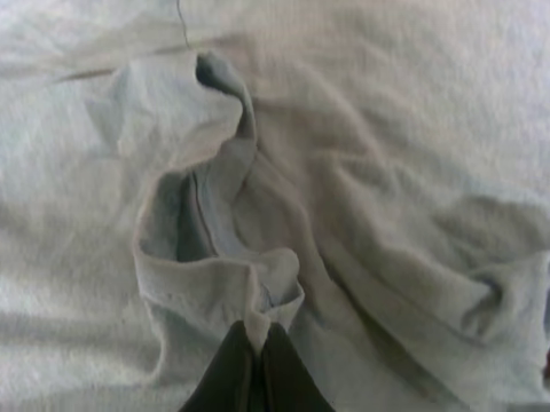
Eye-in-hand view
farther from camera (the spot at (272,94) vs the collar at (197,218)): the spot at (272,94)
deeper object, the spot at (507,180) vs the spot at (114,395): the spot at (507,180)
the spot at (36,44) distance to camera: 166mm
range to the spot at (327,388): 115mm
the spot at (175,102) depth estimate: 147mm
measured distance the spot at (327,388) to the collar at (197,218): 69mm
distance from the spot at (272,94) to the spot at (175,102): 39mm
